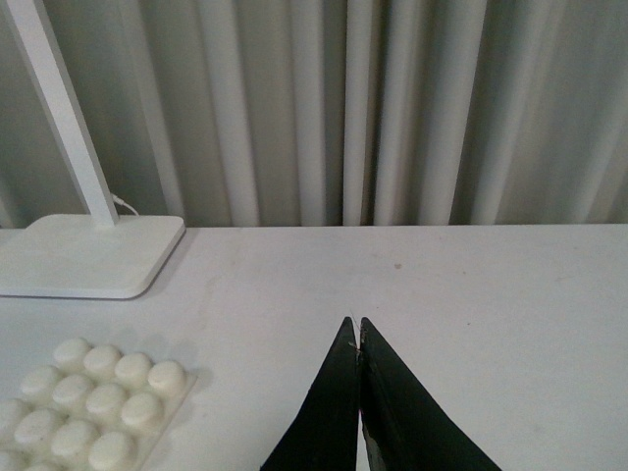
Pixel (27,285) is how far from the camera in inches? Answer in JSON.
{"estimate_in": 17.2}
Depth to pixel (586,93), please. Measure in inches. Answer in JSON.
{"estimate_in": 19.0}
Between pixel (438,335) and pixel (366,196), which is nearer the lens? Answer in JSON.
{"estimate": "pixel (438,335)"}
I'd like the distance from the camera to pixel (266,139). Measure in inches. Answer in JSON.
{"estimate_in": 20.9}
